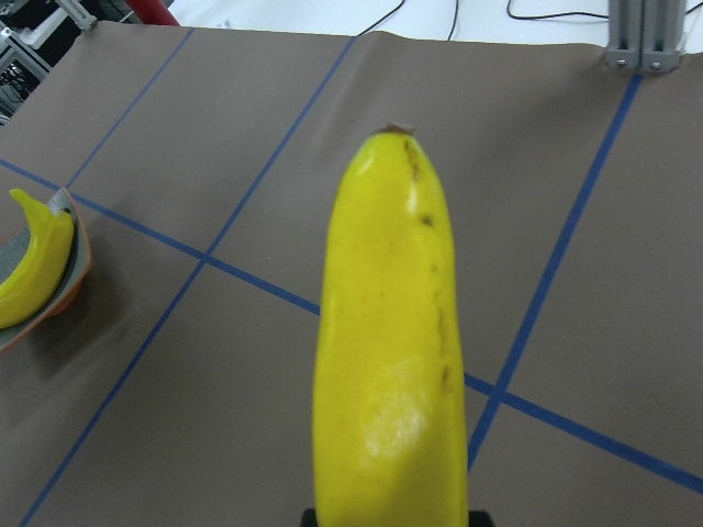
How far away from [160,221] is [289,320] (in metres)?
0.30

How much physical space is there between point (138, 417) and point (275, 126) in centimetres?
42.1

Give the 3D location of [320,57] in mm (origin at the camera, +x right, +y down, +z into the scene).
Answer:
(-48, -308, 764)

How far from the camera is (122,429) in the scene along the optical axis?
569 millimetres

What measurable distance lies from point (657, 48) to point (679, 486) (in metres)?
0.40

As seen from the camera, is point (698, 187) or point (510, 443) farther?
point (698, 187)

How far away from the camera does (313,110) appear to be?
709 millimetres

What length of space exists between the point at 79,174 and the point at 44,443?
0.47m

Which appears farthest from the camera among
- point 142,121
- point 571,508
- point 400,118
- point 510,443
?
point 142,121

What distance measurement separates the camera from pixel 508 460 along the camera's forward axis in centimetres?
39.7

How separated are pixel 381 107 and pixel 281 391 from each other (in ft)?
1.24

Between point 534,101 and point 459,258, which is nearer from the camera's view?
point 459,258

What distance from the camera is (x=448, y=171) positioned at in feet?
1.84

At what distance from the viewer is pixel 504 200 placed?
0.51 metres

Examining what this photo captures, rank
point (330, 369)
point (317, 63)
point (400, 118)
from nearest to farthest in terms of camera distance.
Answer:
point (330, 369) < point (400, 118) < point (317, 63)

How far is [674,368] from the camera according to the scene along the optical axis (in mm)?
383

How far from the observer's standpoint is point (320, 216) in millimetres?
606

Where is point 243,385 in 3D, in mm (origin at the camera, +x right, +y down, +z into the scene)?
(-114, 131, 533)

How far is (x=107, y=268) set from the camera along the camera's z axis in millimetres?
723

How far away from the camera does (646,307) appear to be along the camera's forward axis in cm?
41.2

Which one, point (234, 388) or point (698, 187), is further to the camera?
point (234, 388)

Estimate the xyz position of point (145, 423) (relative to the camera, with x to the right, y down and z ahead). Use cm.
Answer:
(-22.8, 17.9, 56.0)

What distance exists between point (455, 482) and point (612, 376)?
1.044 ft
